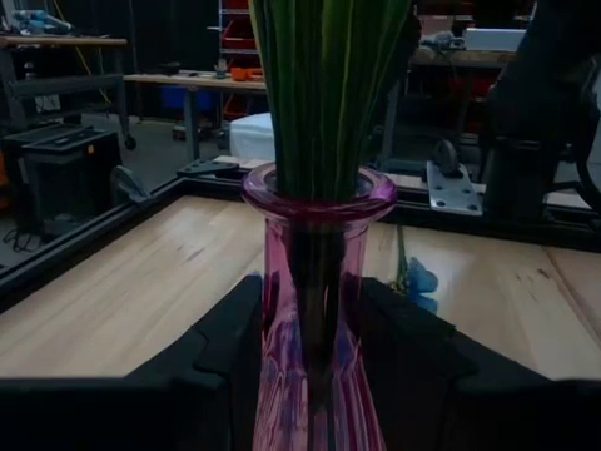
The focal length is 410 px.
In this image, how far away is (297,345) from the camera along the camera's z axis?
3.74 inches

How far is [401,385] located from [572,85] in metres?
0.37

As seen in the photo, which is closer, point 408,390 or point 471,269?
point 408,390

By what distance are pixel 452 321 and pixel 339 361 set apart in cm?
20.8

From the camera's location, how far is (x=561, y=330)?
0.28 m

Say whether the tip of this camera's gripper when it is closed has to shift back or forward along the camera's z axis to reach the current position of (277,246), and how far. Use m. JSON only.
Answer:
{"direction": "back", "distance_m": 0.020}

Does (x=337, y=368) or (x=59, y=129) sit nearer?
(x=337, y=368)

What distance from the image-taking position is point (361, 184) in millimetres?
91

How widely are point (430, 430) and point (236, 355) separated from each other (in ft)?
0.11

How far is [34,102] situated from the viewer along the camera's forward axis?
311.3cm

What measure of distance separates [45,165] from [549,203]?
2089mm

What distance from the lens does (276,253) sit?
0.09 metres

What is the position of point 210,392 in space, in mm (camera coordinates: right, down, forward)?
(-12, 21, 51)

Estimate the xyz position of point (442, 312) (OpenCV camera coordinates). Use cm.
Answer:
(9.9, 6.1, 28.9)

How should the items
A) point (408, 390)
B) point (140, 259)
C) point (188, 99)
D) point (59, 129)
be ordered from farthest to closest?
1. point (188, 99)
2. point (59, 129)
3. point (140, 259)
4. point (408, 390)

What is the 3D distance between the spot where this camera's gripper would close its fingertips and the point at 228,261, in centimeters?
23.7

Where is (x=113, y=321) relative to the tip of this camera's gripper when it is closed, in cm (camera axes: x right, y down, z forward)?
(-12.8, 4.3, 15.1)

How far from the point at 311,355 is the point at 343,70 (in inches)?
2.46

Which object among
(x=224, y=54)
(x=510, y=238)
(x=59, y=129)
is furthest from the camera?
(x=224, y=54)

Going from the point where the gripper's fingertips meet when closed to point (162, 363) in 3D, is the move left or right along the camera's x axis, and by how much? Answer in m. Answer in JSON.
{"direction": "left", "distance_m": 0.026}

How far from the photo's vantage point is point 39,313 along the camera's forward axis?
0.864ft

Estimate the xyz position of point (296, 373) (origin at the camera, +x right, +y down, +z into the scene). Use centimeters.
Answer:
(-0.1, 3.5, 9.6)

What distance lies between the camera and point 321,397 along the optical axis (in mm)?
97

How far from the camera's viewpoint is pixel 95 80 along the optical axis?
10.662ft

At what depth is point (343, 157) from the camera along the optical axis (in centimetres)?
8.4

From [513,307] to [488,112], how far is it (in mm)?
194

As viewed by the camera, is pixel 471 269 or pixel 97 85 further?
pixel 97 85
